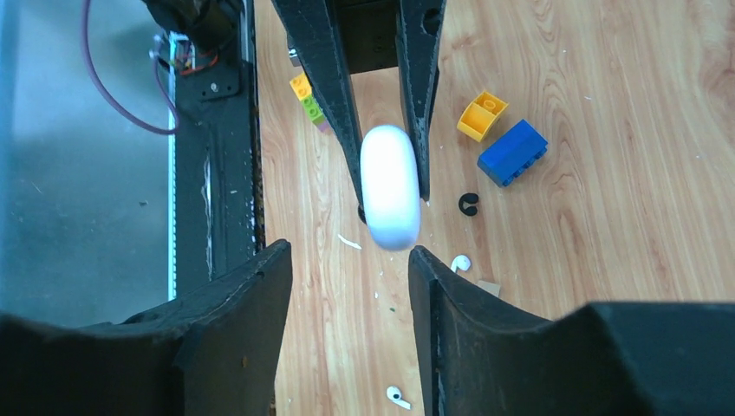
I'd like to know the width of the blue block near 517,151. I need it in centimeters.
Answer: about 4.2 centimeters
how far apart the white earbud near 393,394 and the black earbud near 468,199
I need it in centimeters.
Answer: about 23.7 centimeters
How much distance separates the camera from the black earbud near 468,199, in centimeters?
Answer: about 42.9 centimeters
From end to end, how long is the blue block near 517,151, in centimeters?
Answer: about 6.9 centimeters
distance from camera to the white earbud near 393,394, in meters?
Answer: about 0.418 meters
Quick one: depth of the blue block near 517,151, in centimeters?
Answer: about 40.3 centimeters
